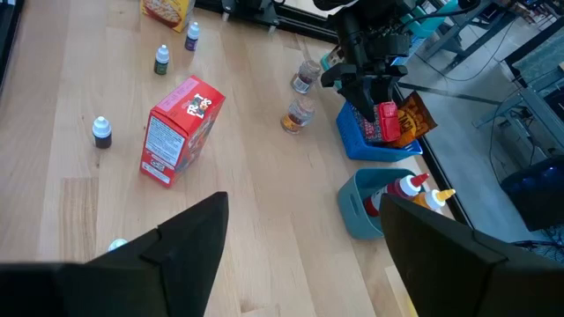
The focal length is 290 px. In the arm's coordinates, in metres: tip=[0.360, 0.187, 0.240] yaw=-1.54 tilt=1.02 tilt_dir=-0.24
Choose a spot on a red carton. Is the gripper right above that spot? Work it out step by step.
Red carton: at (182, 115)
Spot straight below the gripper: (194, 299)
Gap right in the picture ≈ -0.055 m
Gap up in the picture ≈ 0.138 m
Picture right, in the arm's axes = (cos(yaw), sin(yaw)) = (cos(-1.54), sin(-1.54)) = (0.031, -1.000)
Picture up, in the arm's axes = (-sin(yaw), cos(yaw)) = (1.000, 0.031)
Move = gap right × picture right + gap up × picture up = -0.055 × (0.031, -1.000) + 0.138 × (1.000, 0.031) = (0.136, 0.059) m
Target = tip + move = (0.360, 0.187) + (0.136, 0.059) = (0.496, 0.246) m
Distance to move = √(0.136² + 0.059²) = 0.148 m
Lined up (within 0.02 m)? 0.148 ≥ 0.02, so no
